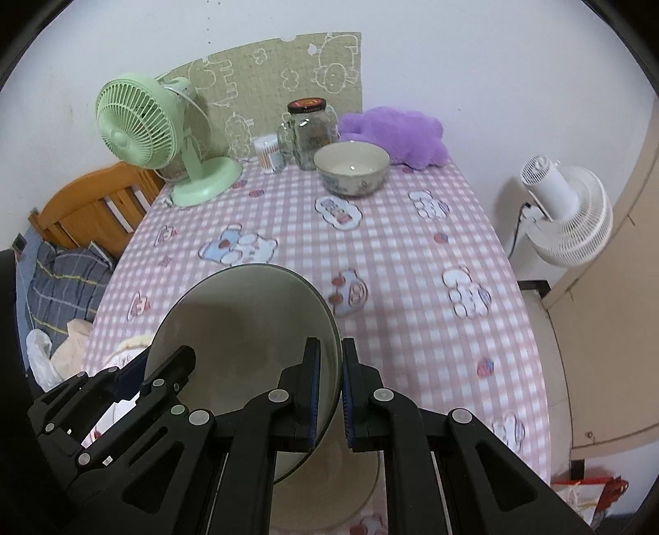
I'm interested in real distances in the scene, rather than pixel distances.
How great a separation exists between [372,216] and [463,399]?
0.951 feet

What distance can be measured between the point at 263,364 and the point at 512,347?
0.29 metres

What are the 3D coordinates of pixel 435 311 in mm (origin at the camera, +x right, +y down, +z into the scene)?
(130, 36, 287)

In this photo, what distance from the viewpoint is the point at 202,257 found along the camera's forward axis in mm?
369

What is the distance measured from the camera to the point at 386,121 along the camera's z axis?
1.340ft

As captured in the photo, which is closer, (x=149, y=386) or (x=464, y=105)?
(x=149, y=386)

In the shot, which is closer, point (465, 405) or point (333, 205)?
point (465, 405)

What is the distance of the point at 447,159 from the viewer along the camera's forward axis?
441 mm

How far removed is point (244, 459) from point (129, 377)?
11.7cm

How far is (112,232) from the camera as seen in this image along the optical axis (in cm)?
69.5

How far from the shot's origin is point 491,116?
1.352ft

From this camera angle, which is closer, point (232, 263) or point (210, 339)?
point (210, 339)

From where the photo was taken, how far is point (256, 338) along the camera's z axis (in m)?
0.16

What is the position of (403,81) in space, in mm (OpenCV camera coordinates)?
(157, -416, 386)

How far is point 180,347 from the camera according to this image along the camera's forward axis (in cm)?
14.1

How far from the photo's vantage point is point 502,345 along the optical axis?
0.25 metres

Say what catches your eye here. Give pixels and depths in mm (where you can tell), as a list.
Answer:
- white floor fan (564, 214)
- large bowl (243, 329): 159 mm

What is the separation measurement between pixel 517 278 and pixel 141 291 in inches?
54.81
